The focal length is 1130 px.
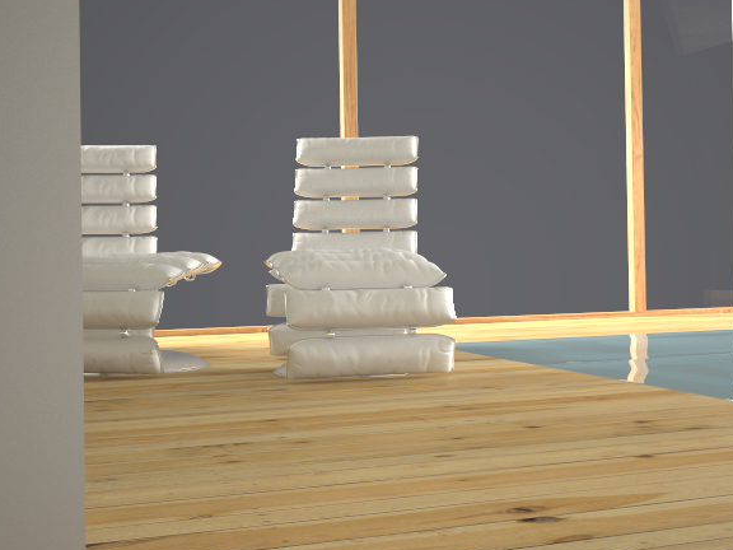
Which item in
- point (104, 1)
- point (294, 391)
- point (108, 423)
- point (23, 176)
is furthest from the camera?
point (104, 1)

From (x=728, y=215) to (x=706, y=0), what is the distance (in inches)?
55.1

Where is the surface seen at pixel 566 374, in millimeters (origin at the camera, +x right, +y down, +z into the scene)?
(673, 335, 3764)

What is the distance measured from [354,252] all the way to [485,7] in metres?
2.98

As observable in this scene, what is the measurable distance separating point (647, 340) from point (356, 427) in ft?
8.89

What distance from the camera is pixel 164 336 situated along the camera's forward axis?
600 centimetres

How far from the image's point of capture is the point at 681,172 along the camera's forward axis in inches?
279

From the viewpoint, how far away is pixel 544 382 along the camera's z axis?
140 inches

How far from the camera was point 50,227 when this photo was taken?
0.52 meters

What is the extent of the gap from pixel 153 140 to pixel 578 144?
8.39 ft

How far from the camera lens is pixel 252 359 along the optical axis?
4.58 metres

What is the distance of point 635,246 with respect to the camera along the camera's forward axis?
22.8 ft

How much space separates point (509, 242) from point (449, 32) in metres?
1.29

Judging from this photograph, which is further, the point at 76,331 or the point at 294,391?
the point at 294,391

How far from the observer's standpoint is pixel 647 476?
205cm

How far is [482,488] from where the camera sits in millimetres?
1990

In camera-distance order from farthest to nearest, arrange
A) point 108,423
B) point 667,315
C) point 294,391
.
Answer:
1. point 667,315
2. point 294,391
3. point 108,423

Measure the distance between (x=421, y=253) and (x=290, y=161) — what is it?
93 centimetres

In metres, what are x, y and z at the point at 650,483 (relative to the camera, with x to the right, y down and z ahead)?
(0.51, 0.37, 1.99)

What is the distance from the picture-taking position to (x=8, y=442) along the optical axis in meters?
0.52

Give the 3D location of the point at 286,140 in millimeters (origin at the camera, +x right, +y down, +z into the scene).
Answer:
(-436, -741, 6230)

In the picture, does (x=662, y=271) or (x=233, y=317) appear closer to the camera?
(x=233, y=317)

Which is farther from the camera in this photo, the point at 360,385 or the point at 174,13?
the point at 174,13
